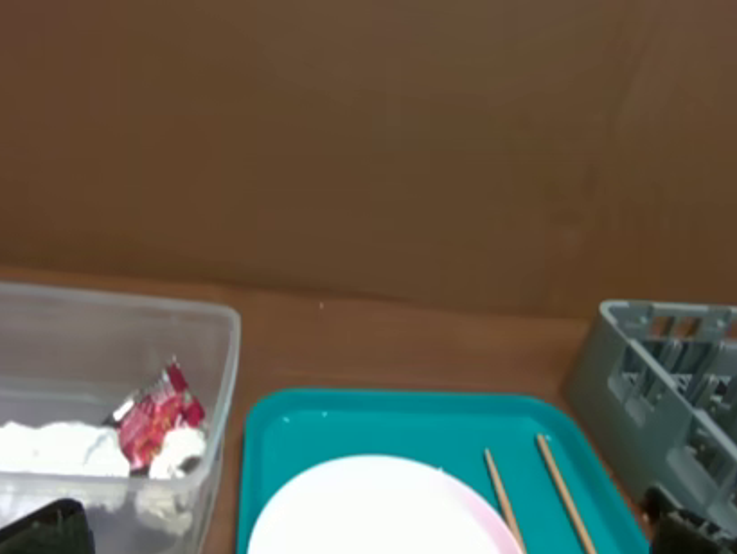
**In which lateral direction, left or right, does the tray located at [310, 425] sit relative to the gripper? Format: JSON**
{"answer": "left"}

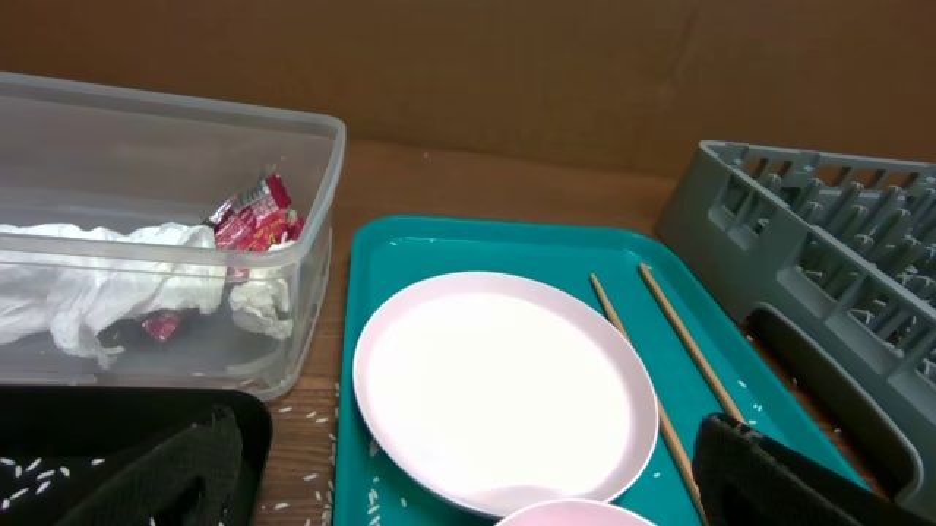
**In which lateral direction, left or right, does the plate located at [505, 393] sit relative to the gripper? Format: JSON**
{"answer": "right"}

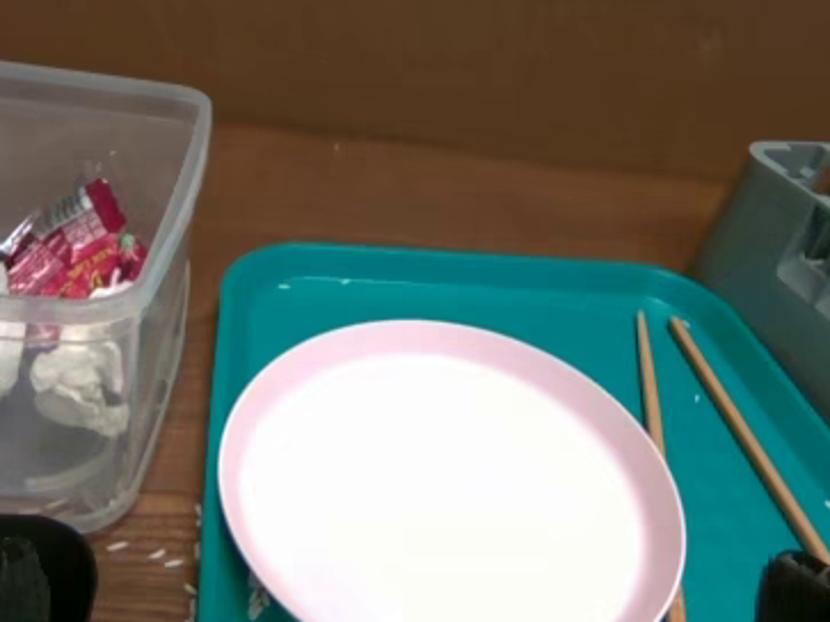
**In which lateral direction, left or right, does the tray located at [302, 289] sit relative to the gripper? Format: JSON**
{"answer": "left"}

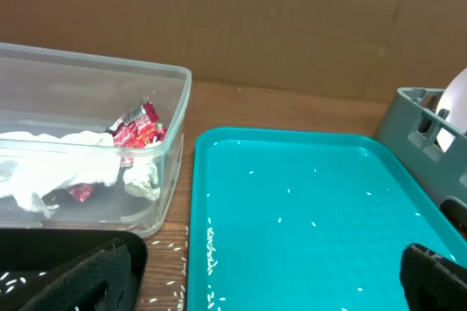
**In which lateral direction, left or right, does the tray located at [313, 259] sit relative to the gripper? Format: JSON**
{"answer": "right"}

